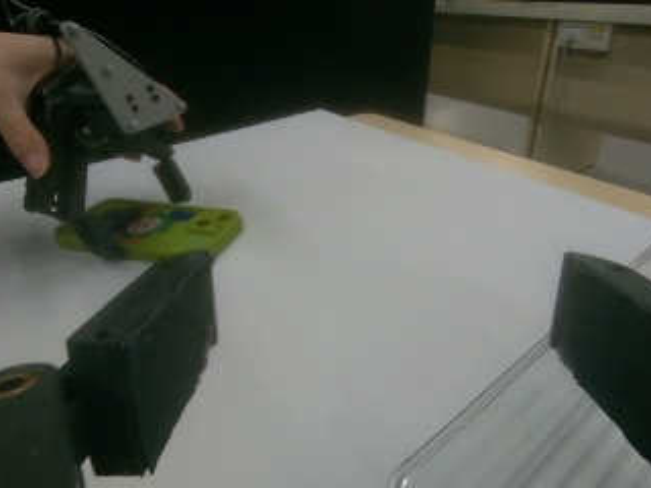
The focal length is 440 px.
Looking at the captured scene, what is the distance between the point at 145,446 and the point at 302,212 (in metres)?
0.347

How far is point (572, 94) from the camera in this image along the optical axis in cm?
156.5

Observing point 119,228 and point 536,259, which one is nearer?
point 536,259

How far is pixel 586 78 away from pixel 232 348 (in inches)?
66.78

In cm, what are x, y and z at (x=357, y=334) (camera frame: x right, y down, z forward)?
(2.0, 5.5, 27.0)

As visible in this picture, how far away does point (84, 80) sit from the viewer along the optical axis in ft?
1.014

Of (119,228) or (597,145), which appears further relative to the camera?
(597,145)

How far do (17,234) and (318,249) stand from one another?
274 millimetres

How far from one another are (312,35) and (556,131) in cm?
110.2

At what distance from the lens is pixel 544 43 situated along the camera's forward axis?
1.564 metres

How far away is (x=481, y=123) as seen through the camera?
7.842 ft

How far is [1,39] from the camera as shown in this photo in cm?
30.5

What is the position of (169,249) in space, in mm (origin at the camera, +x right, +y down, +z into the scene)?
(-121, 4, 349)

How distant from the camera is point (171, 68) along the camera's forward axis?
88.6cm

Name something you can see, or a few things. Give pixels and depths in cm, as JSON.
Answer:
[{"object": "case", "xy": [165, 230], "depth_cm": 37.2}]

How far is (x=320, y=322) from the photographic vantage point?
0.924 ft

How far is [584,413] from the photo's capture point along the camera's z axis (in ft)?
0.694

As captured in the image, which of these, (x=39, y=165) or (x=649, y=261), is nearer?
(x=649, y=261)
